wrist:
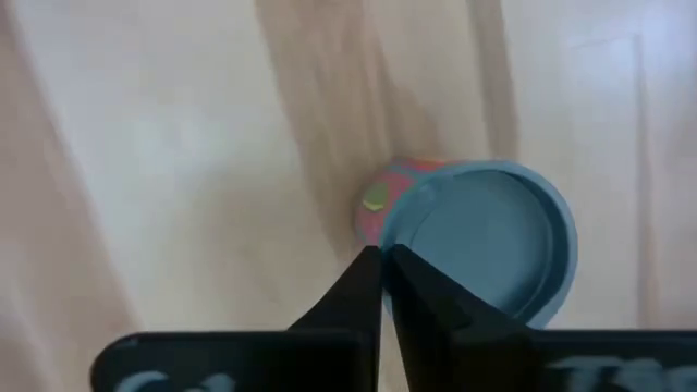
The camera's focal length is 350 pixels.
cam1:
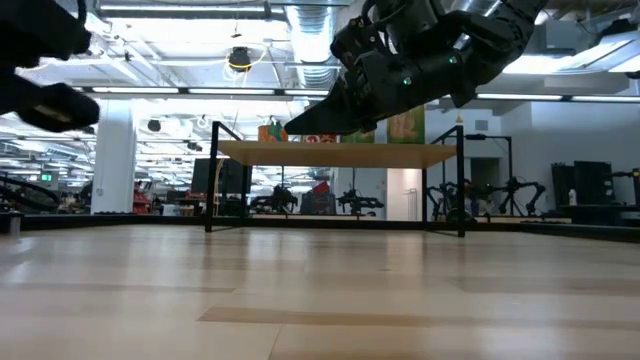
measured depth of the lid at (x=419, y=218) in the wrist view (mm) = 120
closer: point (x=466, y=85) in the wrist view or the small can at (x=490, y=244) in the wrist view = small can at (x=490, y=244) in the wrist view
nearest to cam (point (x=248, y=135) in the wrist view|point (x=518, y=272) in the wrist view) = point (x=518, y=272) in the wrist view
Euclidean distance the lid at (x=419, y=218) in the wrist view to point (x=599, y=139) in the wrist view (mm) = 131
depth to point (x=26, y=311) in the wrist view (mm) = 149
